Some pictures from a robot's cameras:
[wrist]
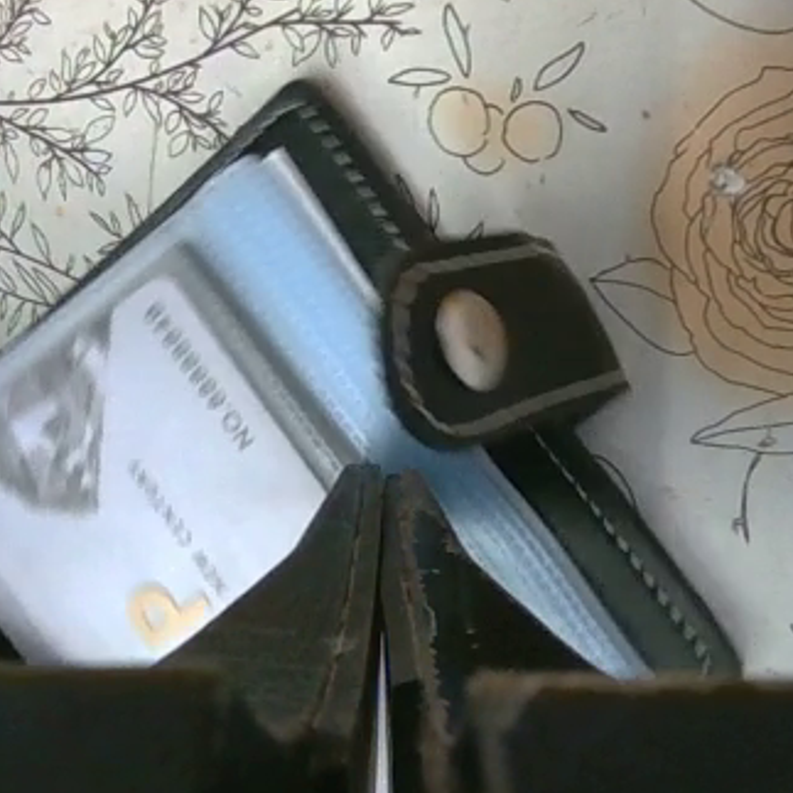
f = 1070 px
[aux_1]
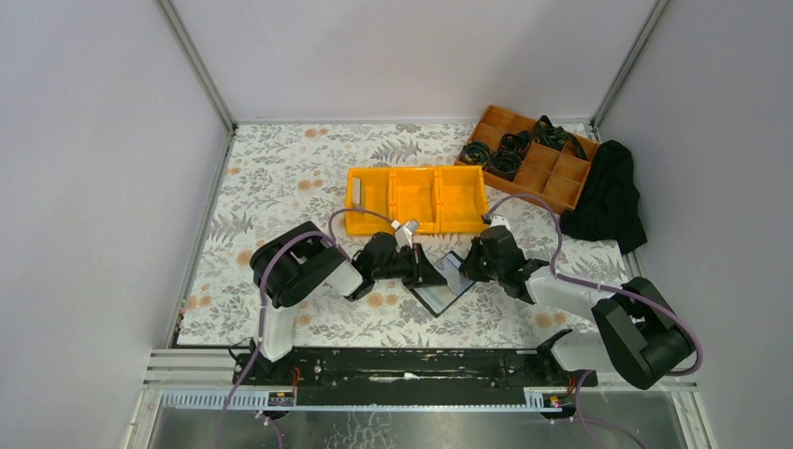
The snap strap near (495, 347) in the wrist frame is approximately 3 cm in width.
